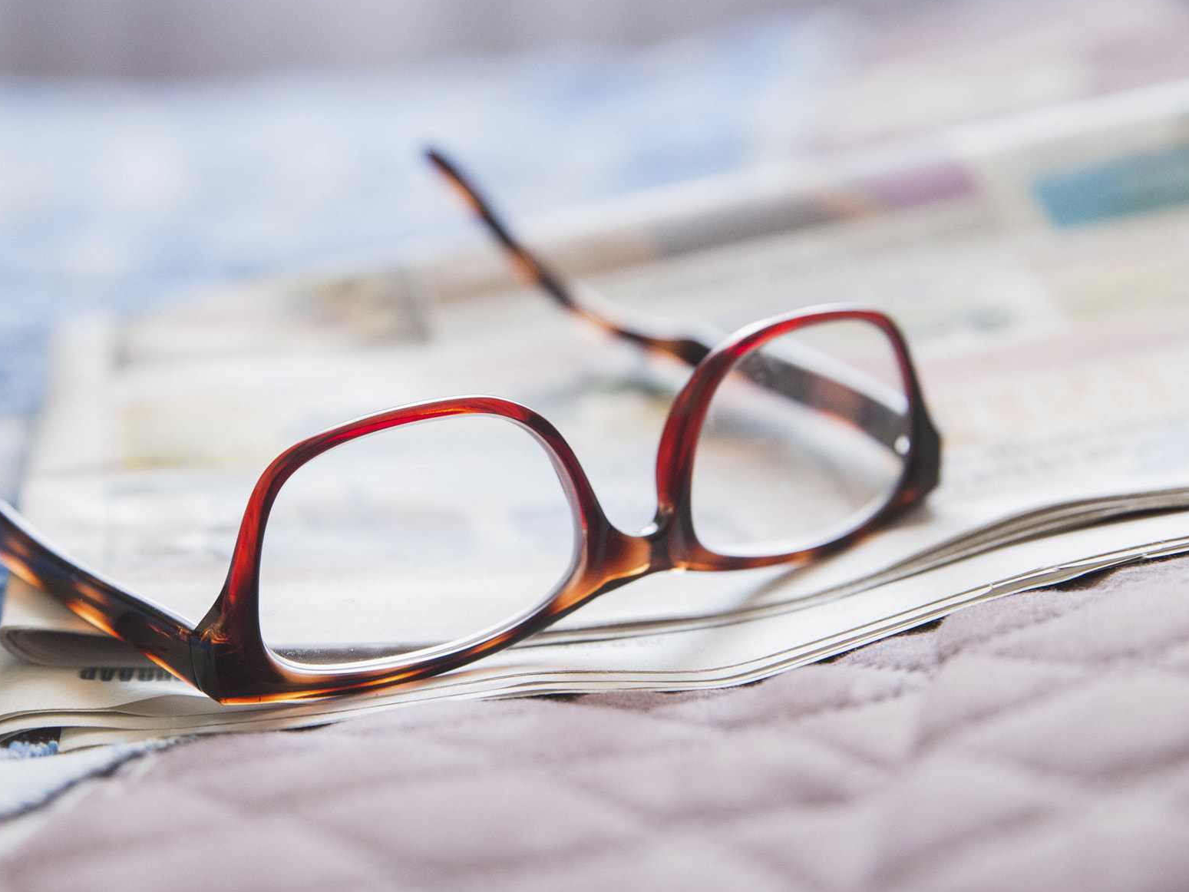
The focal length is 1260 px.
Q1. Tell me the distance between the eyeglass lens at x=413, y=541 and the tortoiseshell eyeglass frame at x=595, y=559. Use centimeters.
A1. 3.5 centimetres

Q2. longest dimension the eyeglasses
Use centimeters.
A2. 14.7 centimetres

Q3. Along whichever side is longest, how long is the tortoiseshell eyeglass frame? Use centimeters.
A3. 13.3 centimetres

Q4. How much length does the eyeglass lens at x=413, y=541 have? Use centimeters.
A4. 5.2 centimetres

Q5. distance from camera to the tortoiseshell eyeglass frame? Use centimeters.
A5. 18.4 centimetres

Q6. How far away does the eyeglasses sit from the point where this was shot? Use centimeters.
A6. 21.3 centimetres

